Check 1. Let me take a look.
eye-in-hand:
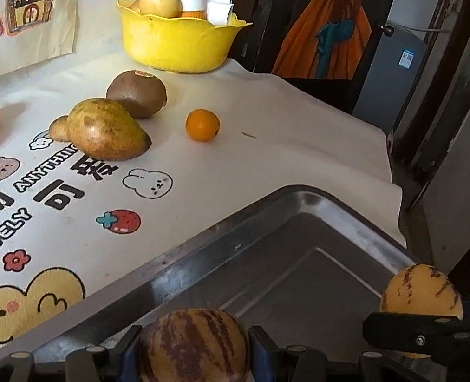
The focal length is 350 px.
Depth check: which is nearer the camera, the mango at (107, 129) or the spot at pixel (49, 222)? the spot at pixel (49, 222)
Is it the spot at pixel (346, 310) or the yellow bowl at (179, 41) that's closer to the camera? the spot at pixel (346, 310)
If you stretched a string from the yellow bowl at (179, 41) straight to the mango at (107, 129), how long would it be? 0.254 m
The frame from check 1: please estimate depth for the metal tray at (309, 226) 0.281 m
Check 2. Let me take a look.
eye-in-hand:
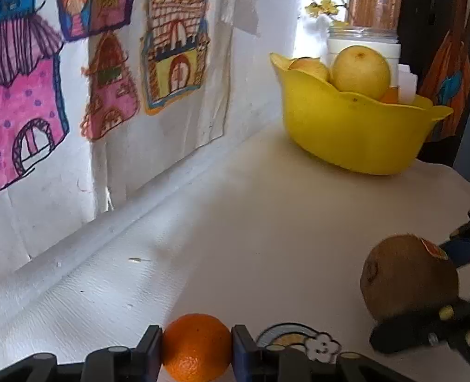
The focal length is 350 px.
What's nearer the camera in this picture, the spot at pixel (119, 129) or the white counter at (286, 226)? the spot at pixel (119, 129)
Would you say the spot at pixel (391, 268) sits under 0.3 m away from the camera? yes
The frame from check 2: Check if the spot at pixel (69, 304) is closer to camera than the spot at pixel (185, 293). yes
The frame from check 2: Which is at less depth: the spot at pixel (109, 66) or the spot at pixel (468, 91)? the spot at pixel (109, 66)
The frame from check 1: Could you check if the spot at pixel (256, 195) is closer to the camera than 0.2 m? no
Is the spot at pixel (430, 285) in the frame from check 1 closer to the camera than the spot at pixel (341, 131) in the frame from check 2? yes
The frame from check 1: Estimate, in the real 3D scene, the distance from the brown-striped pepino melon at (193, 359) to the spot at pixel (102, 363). 0.035 m
